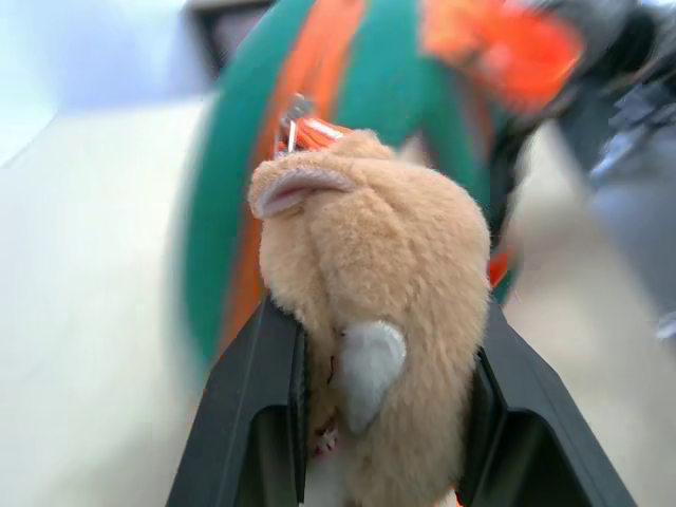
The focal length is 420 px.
**Question:** Find the depth of the point at (452, 477).
**Answer:** 6.4 centimetres.

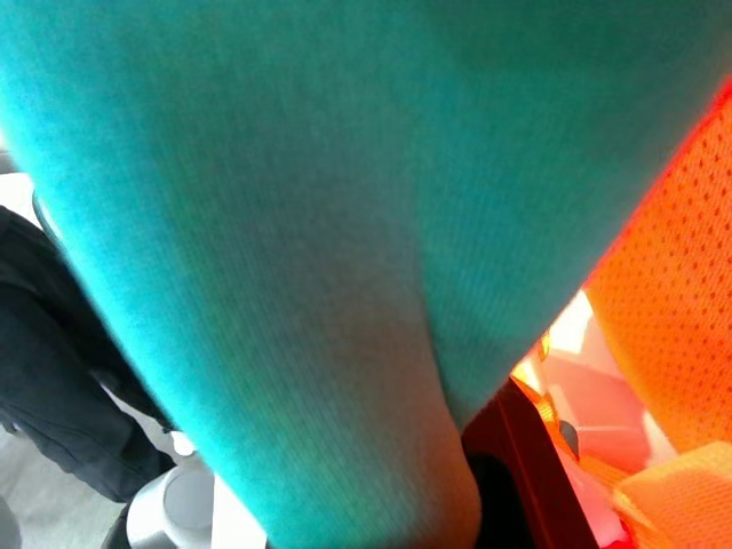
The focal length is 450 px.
**Question:** Find the depth of the teal strap at (286, 228).
**Answer:** 5.0 centimetres.

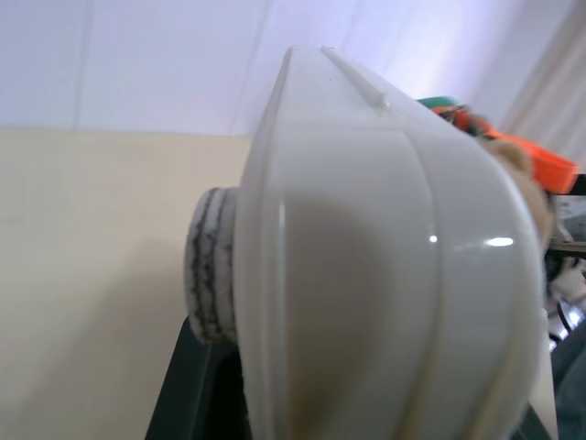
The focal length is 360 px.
**Question:** Find the depth of the white box at (385, 276).
**Answer:** 5.3 centimetres.

